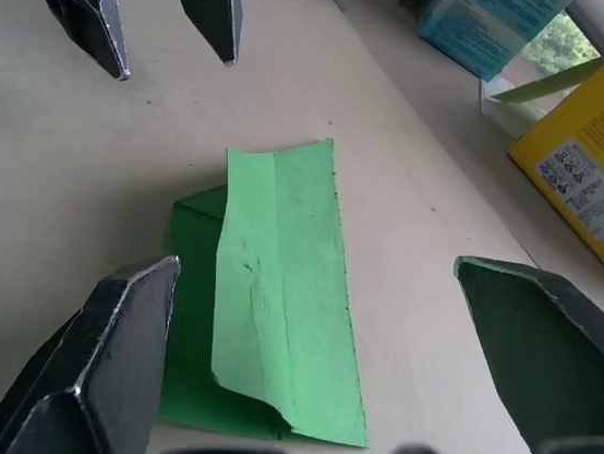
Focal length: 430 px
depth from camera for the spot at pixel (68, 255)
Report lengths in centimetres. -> 12.8 centimetres.
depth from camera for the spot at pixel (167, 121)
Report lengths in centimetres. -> 18.2 centimetres.
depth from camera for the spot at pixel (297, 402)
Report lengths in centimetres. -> 13.5 centimetres.
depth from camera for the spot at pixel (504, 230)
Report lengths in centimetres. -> 27.2 centimetres.
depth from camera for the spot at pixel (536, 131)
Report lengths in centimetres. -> 30.0 centimetres.
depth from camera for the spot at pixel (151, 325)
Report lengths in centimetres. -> 8.2 centimetres.
